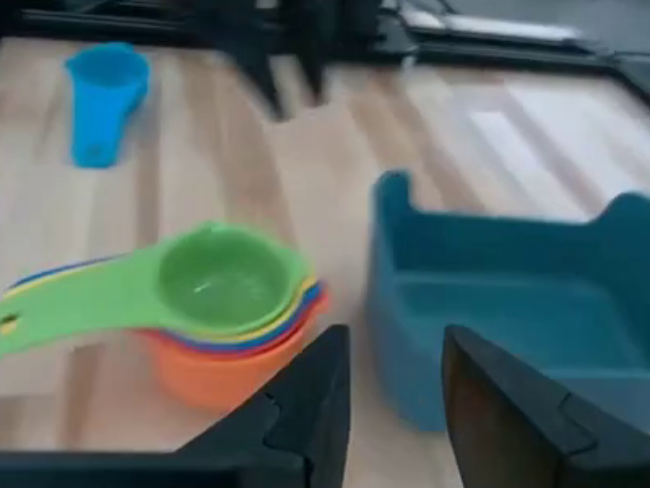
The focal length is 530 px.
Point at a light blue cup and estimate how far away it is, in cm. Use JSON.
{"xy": [108, 69], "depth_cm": 43.6}
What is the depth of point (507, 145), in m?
0.53
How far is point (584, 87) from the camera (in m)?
0.69
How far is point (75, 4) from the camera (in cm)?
23.1
